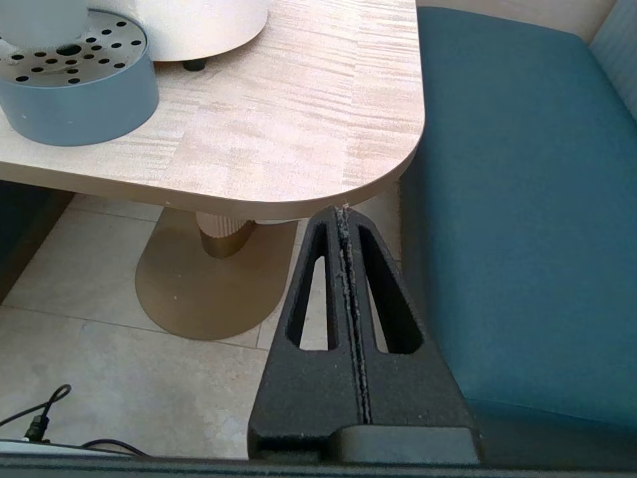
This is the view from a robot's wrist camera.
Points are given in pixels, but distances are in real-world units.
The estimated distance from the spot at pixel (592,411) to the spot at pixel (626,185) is 45.8 cm.
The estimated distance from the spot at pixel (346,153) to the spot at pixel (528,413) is 42.2 cm.
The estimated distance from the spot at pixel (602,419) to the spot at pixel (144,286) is 93.1 cm.
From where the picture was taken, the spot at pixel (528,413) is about 54.3 cm away.
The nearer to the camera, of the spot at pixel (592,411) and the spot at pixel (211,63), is the spot at pixel (211,63).
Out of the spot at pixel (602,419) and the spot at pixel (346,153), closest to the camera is the spot at pixel (346,153).
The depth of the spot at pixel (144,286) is 103.4 cm.
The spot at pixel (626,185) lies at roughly 79.3 cm from the camera.
